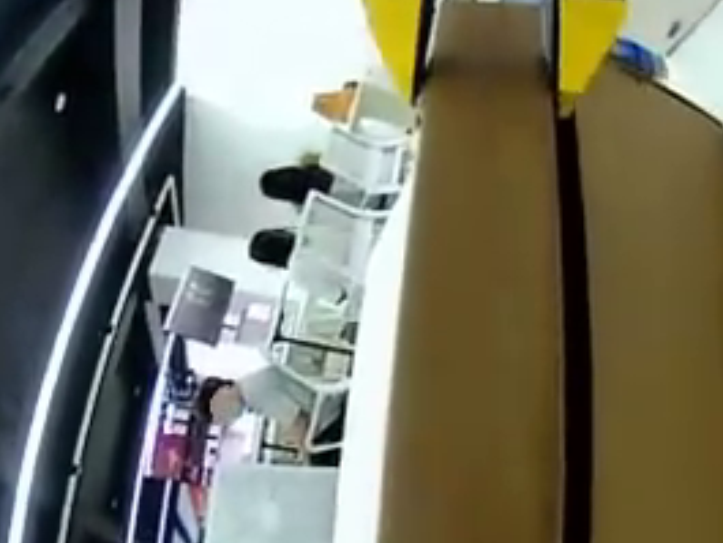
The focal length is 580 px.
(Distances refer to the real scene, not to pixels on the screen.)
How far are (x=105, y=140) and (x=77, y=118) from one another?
19.61 inches

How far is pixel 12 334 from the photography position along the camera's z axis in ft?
10.59

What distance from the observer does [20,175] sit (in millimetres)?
3084

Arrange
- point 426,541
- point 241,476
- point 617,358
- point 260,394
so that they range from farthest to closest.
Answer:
point 260,394 → point 241,476 → point 617,358 → point 426,541

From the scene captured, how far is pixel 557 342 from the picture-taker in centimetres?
14.1

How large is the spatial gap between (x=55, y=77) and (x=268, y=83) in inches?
95.11

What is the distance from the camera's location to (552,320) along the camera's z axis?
143 mm

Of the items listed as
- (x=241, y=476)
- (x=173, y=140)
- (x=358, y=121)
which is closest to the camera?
(x=241, y=476)

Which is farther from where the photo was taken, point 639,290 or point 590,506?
point 639,290

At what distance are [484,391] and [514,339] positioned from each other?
16 mm

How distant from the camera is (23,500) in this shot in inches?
128.63

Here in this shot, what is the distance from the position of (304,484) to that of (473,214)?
1.03m

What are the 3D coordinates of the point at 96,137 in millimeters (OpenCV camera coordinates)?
(-2017, -1121, 4014)

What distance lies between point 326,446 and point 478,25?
2.77 metres

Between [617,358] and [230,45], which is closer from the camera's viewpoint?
[617,358]

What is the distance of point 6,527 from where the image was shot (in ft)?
10.09

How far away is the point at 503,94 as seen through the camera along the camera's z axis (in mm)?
175

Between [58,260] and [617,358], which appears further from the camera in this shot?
[58,260]

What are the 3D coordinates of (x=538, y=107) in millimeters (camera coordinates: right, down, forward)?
(54, -55, 173)

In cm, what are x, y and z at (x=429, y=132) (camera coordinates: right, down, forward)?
(1.9, -4.3, 17.2)

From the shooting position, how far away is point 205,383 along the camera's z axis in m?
3.39

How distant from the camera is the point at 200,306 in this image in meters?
3.49

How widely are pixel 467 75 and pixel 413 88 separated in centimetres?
1.8
